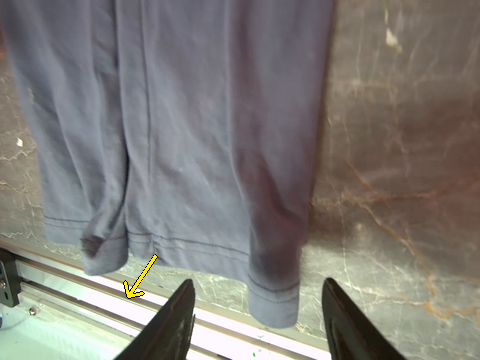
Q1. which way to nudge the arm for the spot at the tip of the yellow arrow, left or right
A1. Easy: left.

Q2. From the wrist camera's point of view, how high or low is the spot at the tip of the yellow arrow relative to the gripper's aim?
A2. 4.1 inches down relative to the gripper axis.

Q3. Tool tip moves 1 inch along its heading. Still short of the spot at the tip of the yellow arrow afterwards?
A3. yes

